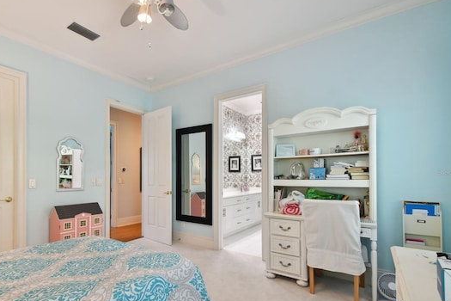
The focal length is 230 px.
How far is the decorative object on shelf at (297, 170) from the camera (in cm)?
284.6
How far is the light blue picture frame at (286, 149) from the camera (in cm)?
282.6
